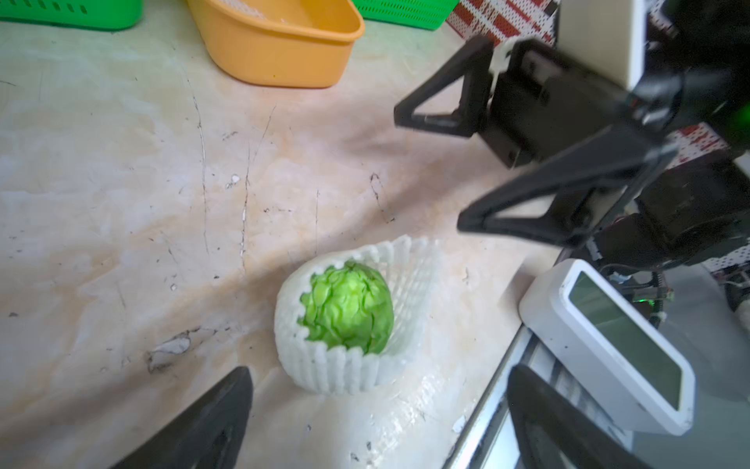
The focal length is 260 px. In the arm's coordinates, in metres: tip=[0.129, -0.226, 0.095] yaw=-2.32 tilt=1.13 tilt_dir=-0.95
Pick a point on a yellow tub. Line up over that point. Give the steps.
Yellow tub: at (277, 43)
Spot straight below the gripper: (323, 401)
Offset right in the image ≈ -0.087 m
Offset up in the image ≈ 0.251 m
Image right, in the arm's axes = (cos(yaw), sin(yaw)) = (cos(-2.32), sin(-2.32)) = (-0.681, -0.732)
Image up, in the arm's axes = (-sin(yaw), cos(yaw)) = (0.732, -0.681)
Move = offset right × image right + offset up × image up = -0.087 × (-0.681, -0.732) + 0.251 × (0.732, -0.681) = (0.243, -0.107) m
Goal = tip + move = (0.129, -0.226) + (0.243, -0.107) = (0.372, -0.333) m
Length of the move = √(0.243² + (-0.107)²) = 0.266 m
Already lined up (within 0.02 m)? 0.266 ≥ 0.02, so no
